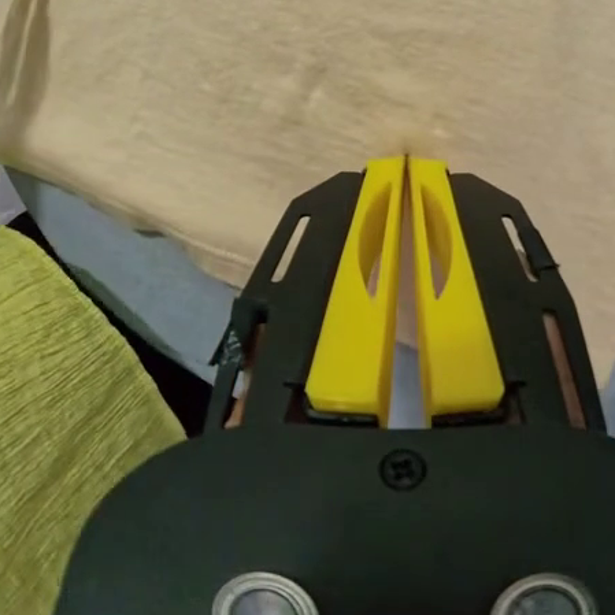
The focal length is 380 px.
[INFO] depth of the spot at pixel (240, 136): 19 centimeters
[INFO] the spot at pixel (408, 89) camera distance: 15 centimeters
[INFO] farther from camera (the spot at pixel (452, 47) vs the spot at pixel (306, 378)): the spot at pixel (452, 47)
[INFO] proximity winner the spot at pixel (486, 137) vs the spot at pixel (170, 36): the spot at pixel (486, 137)
[INFO] the spot at pixel (480, 295) z distance from camera: 7 centimeters
